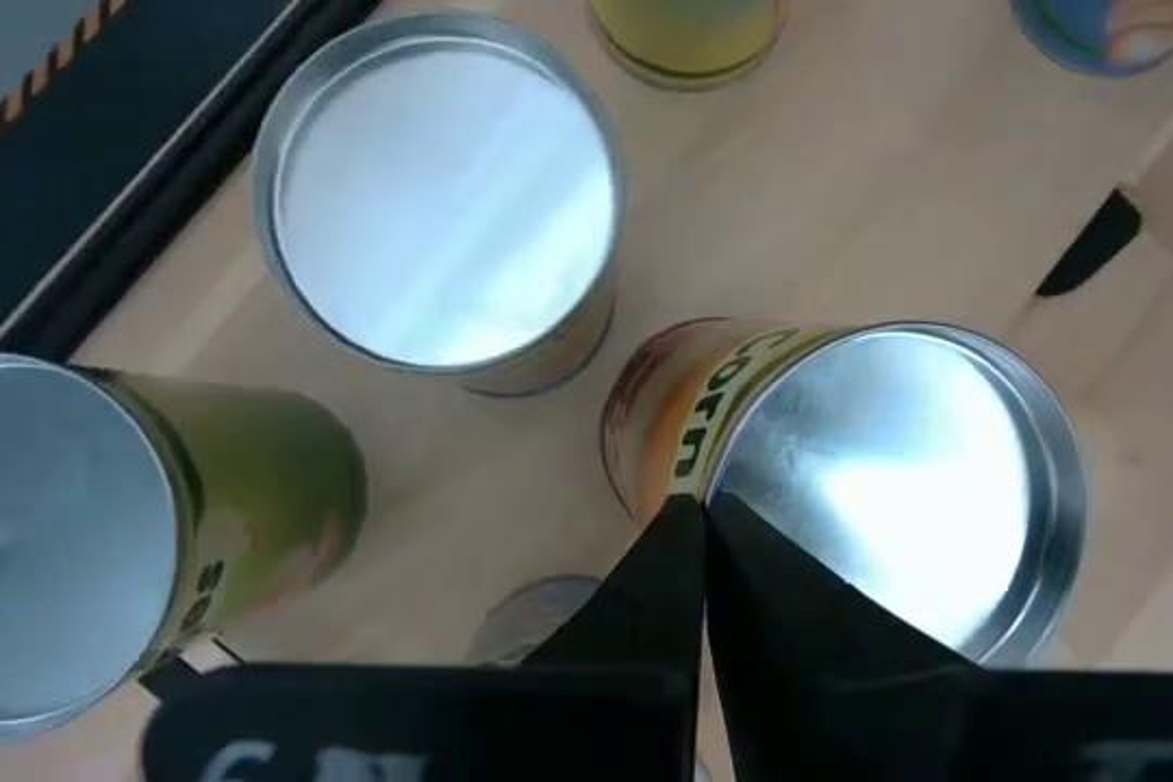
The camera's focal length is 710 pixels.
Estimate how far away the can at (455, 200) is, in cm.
12.9
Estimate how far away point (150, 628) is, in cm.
12.6
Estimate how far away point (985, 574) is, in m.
0.13
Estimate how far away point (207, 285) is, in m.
0.37
